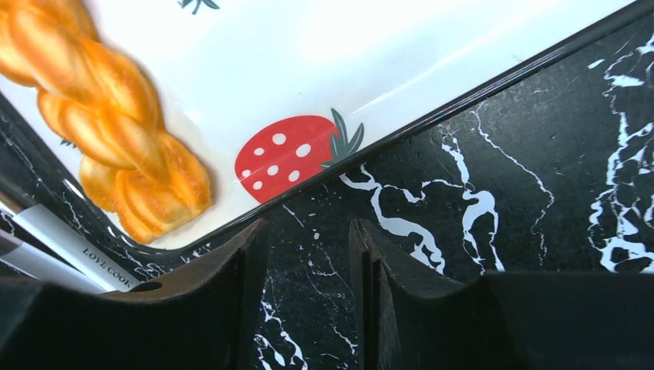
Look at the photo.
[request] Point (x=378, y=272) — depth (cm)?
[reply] 9.3
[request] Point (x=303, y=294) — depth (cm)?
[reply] 23.2
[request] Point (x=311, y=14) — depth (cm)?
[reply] 16.3
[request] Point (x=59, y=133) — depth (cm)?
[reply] 18.2
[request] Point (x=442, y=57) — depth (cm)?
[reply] 16.0
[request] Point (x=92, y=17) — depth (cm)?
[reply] 18.0
